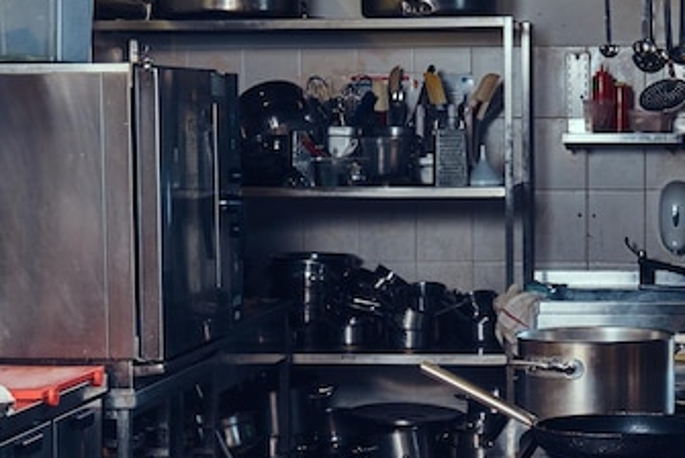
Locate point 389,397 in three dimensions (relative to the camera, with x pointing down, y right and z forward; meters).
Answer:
(0.61, 0.17, 6.31)

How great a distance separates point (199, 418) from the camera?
4.84 m

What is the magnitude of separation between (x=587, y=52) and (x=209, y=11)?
134 centimetres

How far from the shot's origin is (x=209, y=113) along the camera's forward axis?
4.86 m

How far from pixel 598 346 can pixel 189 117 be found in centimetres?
186

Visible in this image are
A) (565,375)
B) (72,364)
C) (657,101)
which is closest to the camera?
(565,375)

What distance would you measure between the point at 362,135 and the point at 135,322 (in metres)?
1.71

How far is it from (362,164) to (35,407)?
2.13 meters

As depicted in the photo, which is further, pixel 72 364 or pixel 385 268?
pixel 385 268

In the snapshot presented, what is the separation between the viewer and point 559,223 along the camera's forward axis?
6201 millimetres

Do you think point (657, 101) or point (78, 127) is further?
point (657, 101)

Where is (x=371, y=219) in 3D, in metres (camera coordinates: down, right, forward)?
(-0.03, 0.10, 6.28)

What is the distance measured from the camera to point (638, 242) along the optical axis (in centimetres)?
616

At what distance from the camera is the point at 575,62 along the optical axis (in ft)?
20.1

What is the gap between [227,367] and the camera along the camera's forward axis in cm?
509

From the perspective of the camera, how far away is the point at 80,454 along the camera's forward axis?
13.2 feet

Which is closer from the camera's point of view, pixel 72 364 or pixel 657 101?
pixel 72 364

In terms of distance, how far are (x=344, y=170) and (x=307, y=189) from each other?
13 centimetres

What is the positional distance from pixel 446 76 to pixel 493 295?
0.82 metres

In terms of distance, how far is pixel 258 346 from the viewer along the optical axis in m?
5.42

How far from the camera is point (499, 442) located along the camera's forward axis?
305 centimetres

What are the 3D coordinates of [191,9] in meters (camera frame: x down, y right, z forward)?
(-0.71, -0.49, 5.74)

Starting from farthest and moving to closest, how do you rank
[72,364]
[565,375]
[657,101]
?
[657,101], [72,364], [565,375]
